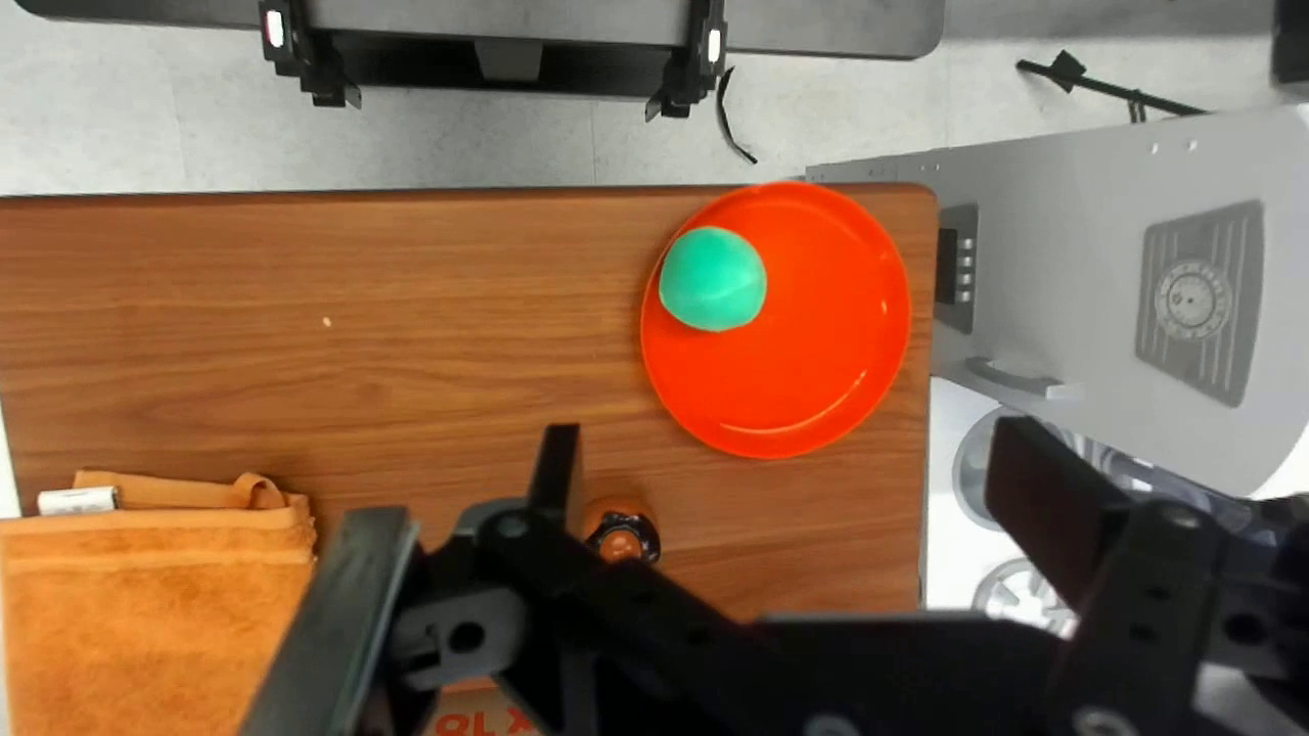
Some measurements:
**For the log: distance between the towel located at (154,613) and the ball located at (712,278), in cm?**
39.9 cm

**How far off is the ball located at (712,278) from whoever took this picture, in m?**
0.444 m

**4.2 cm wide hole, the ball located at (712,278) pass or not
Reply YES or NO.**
NO

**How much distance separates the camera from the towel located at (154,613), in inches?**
18.2 in

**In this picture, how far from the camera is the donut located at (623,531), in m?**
0.510 m

